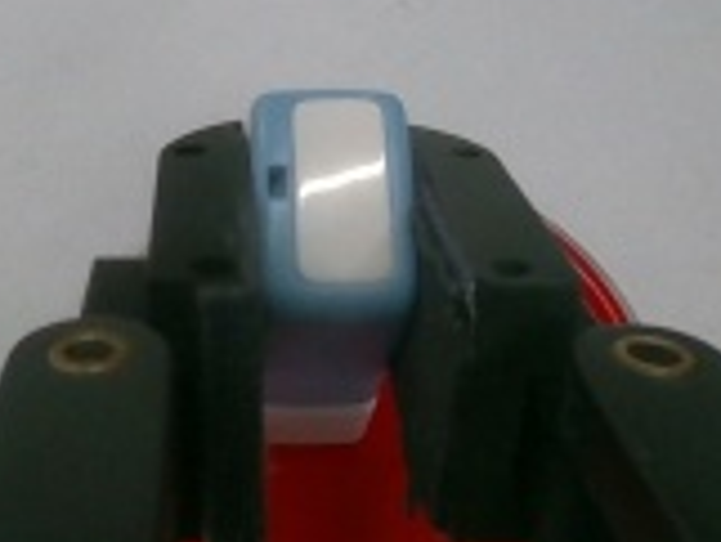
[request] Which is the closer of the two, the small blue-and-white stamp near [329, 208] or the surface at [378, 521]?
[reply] small blue-and-white stamp near [329, 208]
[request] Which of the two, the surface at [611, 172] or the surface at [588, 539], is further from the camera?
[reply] surface at [611, 172]
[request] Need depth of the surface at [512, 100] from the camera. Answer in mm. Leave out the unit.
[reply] 167
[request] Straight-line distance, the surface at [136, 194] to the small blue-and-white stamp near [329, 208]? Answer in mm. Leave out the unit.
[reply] 68
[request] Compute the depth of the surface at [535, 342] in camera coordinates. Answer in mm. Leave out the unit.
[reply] 81
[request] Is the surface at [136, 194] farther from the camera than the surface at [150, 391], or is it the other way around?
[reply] surface at [136, 194]
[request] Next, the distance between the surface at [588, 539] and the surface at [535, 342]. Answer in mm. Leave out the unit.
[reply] 16
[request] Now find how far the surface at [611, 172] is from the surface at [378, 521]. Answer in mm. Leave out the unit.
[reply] 73
